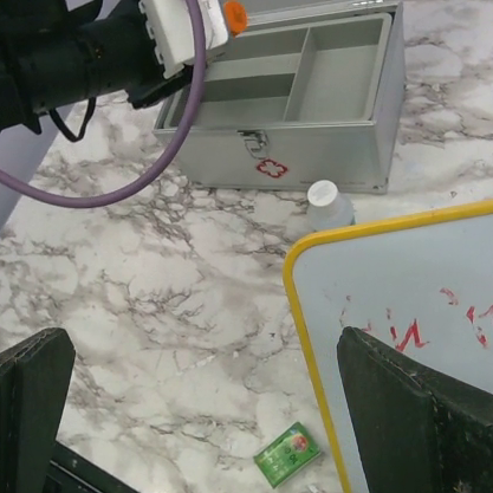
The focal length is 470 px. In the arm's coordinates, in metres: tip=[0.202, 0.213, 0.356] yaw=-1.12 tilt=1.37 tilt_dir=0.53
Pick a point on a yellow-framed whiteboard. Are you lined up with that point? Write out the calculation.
Yellow-framed whiteboard: pixel (478, 289)
Going straight down, the gripper lands at: (334, 440)
Error right in the image ≈ 0.103 m
Error up in the image ≈ 0.060 m
Image right, in the arm's axes = (cos(yaw), sin(yaw)) = (cos(-1.12), sin(-1.12)) = (0.436, -0.900)
Image up, in the arm's axes = (-sin(yaw), cos(yaw)) = (0.900, 0.436)
Move = error right × image right + error up × image up = 0.103 × (0.436, -0.900) + 0.060 × (0.900, 0.436) = (0.099, -0.067) m
Target = tip + move = (0.202, 0.213) + (0.099, -0.067) = (0.301, 0.146) m
Length of the move = √(0.099² + (-0.067)²) = 0.120 m
Lined up (within 0.02 m)? 0.120 ≥ 0.02, so no
